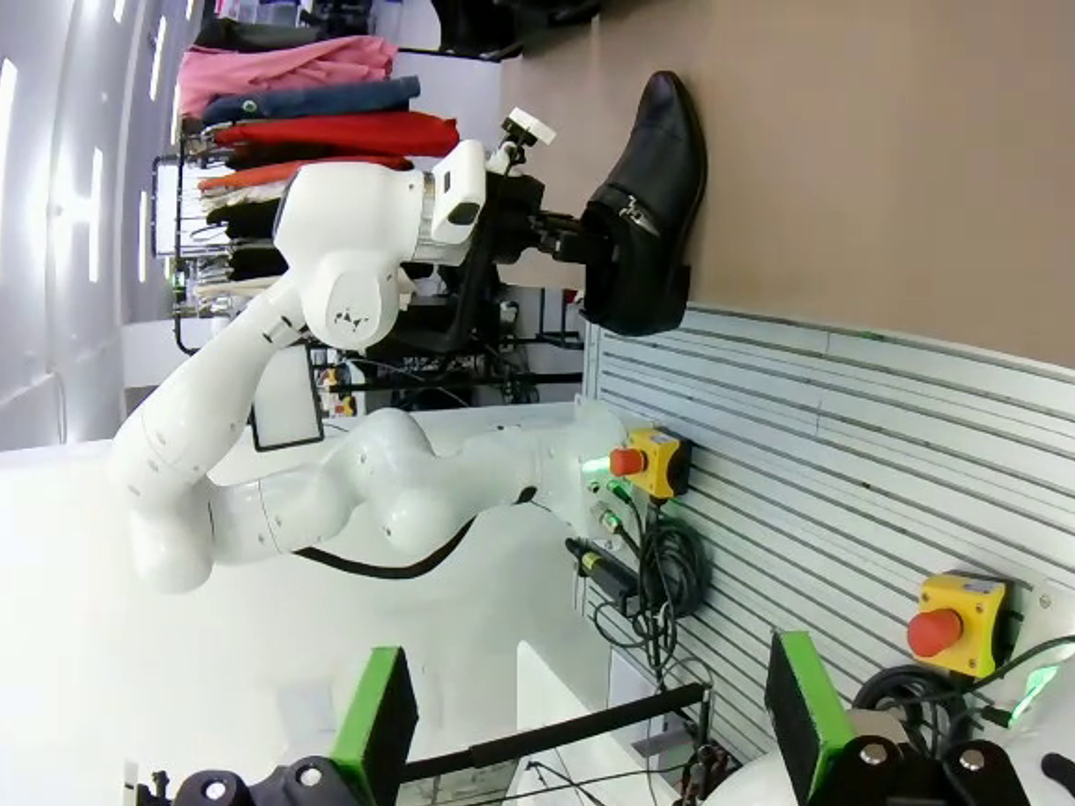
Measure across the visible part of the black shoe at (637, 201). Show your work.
True size ≈ 10.0 cm
Endpoints: (595, 195), (696, 211)
Apparent size = √((696 − 595)² + (211 − 195)²) = 102 px
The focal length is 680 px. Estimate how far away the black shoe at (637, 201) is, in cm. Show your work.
Depth = focal length × true size / apparent size = 680 × 10.0 / 102 = 66.7 cm
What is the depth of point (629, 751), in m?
0.990
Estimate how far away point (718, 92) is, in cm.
58.1
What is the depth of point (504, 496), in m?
0.956
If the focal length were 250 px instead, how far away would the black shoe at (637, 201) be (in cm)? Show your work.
Depth = focal length × true size / apparent size = 250 × 10.0 / 102 = 24.5 cm
